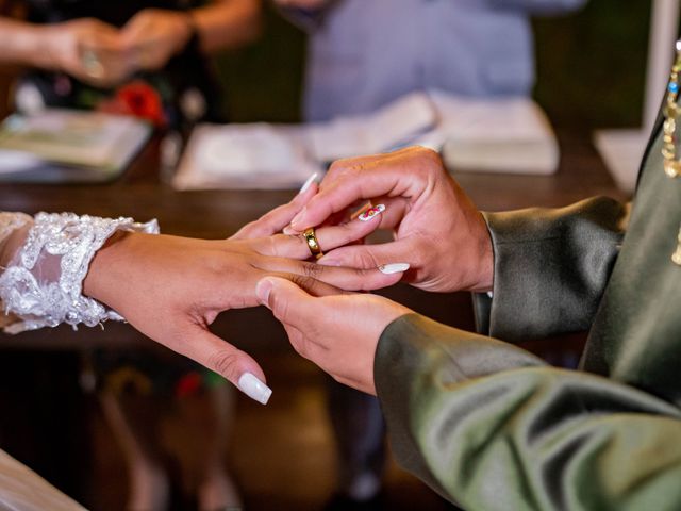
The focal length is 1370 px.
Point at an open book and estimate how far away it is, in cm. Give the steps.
Location: (368, 136)
Endpoints: (183, 159), (547, 127)
Apparent size = √((547 − 183)² + (159 − 127)²) = 365 px
Actual size ≈ 40.0 cm
Depth = focal length × actual size ÷ apparent size = 1370 × 40.0 ÷ 365 = 150.1 cm
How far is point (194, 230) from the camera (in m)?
1.361
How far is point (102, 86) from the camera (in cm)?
169.4
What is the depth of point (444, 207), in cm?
110.8
